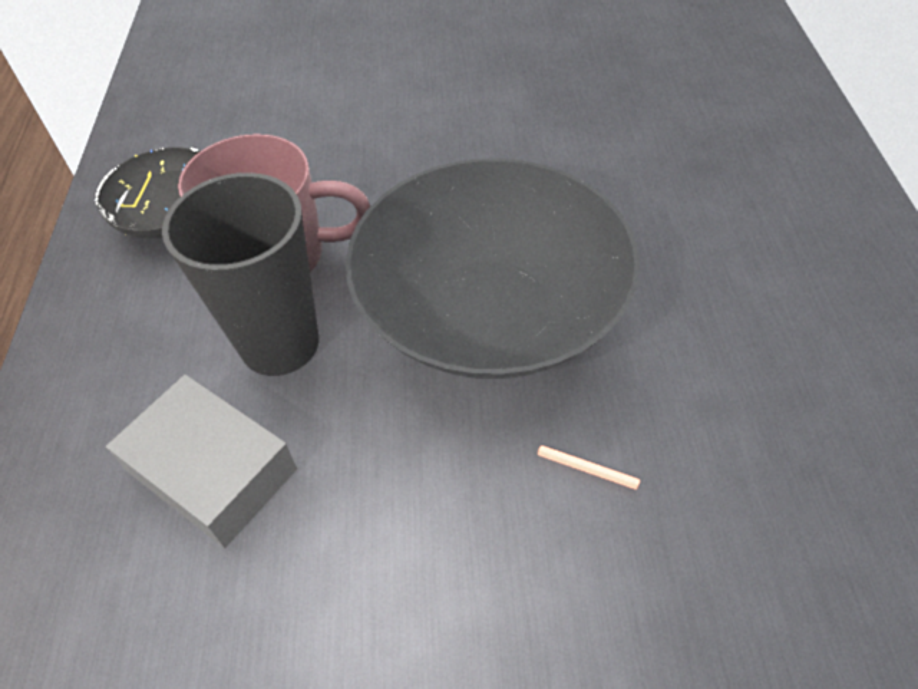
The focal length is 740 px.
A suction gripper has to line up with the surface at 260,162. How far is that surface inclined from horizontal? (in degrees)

88

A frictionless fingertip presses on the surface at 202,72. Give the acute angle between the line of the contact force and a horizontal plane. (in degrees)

90

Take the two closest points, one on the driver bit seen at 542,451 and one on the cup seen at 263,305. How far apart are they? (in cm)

15.1

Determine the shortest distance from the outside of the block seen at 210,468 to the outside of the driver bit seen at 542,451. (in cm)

13.5

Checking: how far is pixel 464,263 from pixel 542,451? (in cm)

15.0

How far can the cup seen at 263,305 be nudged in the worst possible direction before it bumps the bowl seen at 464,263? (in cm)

2.0

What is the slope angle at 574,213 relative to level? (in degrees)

58

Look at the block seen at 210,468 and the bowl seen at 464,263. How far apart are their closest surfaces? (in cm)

7.6

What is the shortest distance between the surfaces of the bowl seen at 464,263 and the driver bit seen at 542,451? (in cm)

4.0

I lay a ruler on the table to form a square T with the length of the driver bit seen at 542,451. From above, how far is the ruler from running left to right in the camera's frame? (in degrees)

65

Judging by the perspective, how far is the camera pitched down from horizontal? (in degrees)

53

